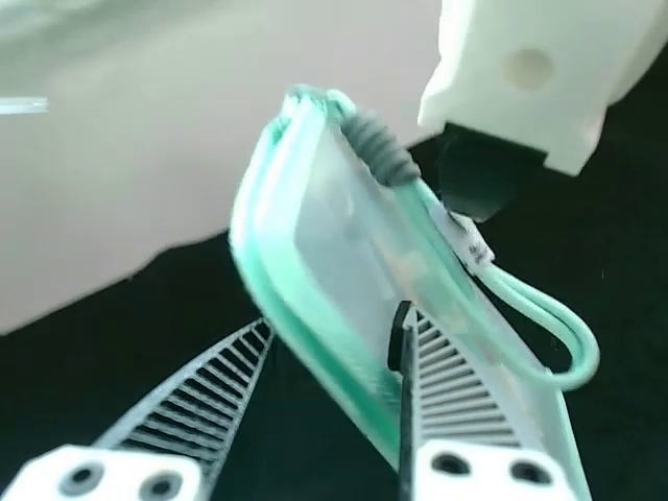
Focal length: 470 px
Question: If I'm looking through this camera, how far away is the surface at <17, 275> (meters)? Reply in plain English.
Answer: The surface at <17, 275> sits about 0.557 m away.

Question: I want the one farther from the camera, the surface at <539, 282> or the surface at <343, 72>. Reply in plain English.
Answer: That would be the surface at <343, 72>.

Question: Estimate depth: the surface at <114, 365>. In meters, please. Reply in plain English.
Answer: About 0.477 m from the camera.

